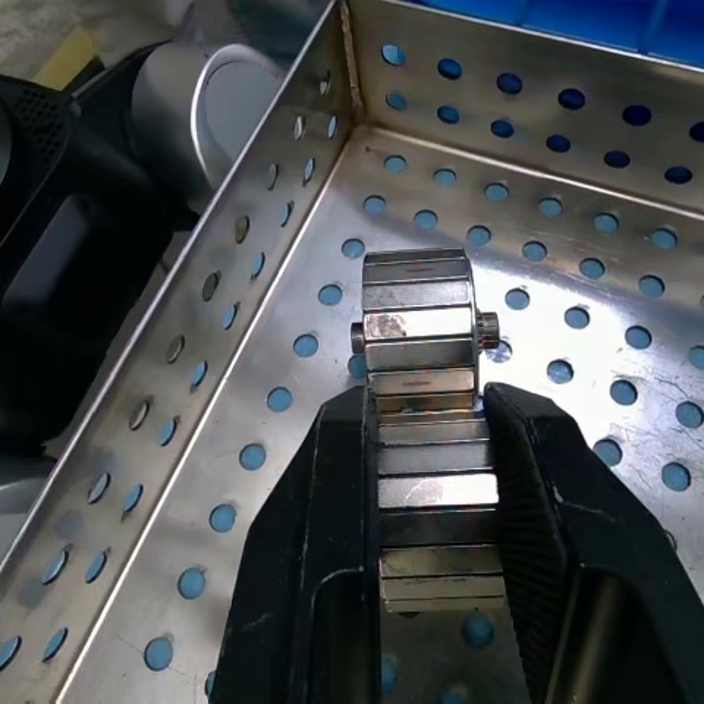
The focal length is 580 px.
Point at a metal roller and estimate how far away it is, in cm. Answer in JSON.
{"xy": [420, 316], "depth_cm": 9.6}
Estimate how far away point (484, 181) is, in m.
0.158
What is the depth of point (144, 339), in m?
0.115
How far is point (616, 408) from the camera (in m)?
0.131
